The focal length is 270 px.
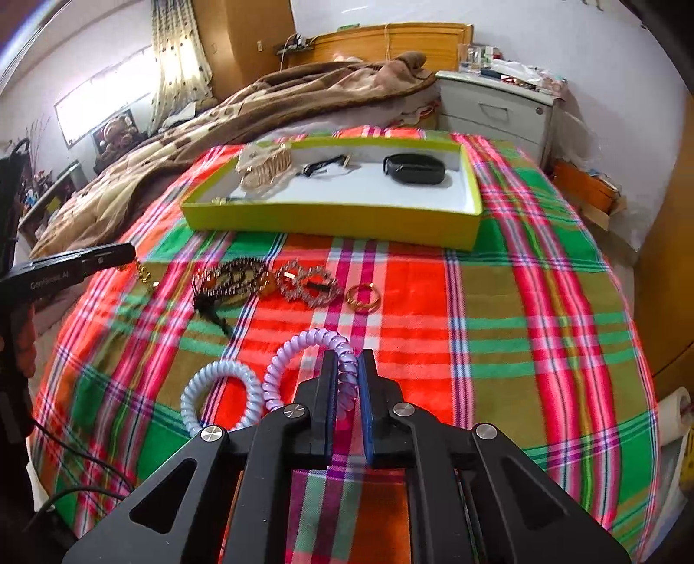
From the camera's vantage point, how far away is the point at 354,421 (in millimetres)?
122

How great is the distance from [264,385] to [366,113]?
734 millimetres

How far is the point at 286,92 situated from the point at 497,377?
1.232 m

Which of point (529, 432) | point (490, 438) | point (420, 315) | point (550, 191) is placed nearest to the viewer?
point (490, 438)

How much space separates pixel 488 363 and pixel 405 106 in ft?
2.817

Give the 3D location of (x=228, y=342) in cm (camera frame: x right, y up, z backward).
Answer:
(-7.6, -3.3, -15.9)

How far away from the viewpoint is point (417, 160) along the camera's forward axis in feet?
0.873

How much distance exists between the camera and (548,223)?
0.638ft

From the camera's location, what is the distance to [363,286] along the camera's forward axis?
0.176 m

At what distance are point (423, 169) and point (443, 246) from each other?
0.100 metres

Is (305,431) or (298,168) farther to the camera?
(298,168)

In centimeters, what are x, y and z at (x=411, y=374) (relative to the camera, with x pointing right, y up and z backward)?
(3.5, -4.4, -13.4)

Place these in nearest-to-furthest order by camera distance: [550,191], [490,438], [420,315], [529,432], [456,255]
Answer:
[490,438] < [529,432] < [420,315] < [456,255] < [550,191]

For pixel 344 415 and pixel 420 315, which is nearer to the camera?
pixel 344 415

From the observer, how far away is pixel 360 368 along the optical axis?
0.111 m

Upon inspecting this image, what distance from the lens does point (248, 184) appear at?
261mm

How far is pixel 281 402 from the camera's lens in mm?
126

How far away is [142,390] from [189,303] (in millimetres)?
80

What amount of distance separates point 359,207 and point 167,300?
175 mm

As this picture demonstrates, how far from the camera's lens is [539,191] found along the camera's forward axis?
227 millimetres

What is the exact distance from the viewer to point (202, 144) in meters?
0.504

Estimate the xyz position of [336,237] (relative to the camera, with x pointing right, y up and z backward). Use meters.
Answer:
(-0.007, 0.043, -0.211)

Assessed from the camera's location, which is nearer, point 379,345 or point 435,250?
point 379,345
